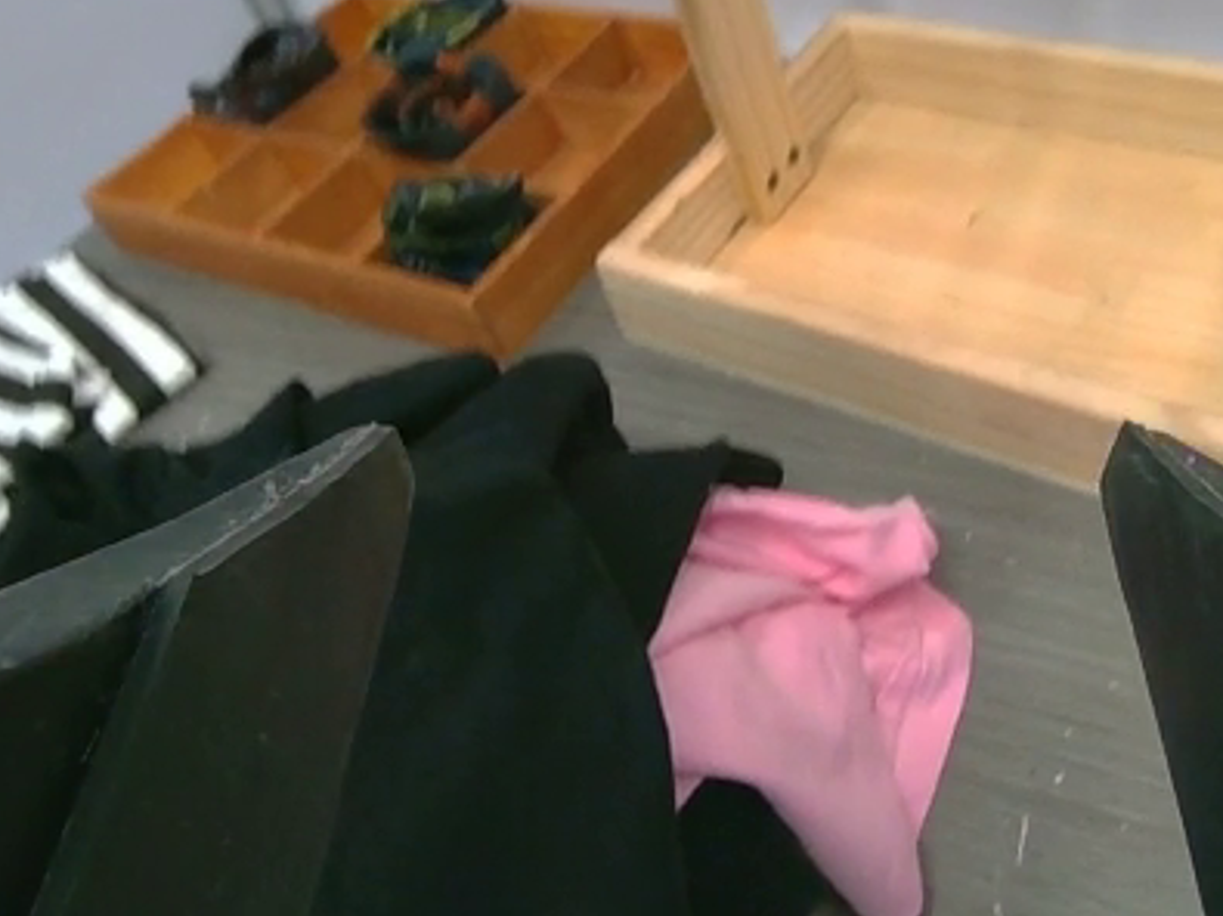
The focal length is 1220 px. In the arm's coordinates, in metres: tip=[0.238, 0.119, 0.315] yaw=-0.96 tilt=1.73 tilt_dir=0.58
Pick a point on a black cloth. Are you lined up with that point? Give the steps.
Black cloth: at (521, 886)
Spot straight below the gripper: below the picture
Offset right in the picture ≈ -0.074 m
Offset up in the picture ≈ 0.004 m
Picture right, in the arm's axes = (cos(yaw), sin(yaw)) = (cos(-0.96), sin(-0.96)) = (0.574, -0.819)
Picture up, in the arm's axes = (-sin(yaw), cos(yaw)) = (0.819, 0.574)
Move = offset right × picture right + offset up × picture up = -0.074 × (0.574, -0.819) + 0.004 × (0.819, 0.574) = (-0.039, 0.063) m
Goal = tip + move = (0.238, 0.119) + (-0.039, 0.063) = (0.199, 0.182) m
Length of the move = √((-0.039)² + 0.063²) = 0.074 m
Lined up (within 0.02 m)? 0.074 ≥ 0.02, so no
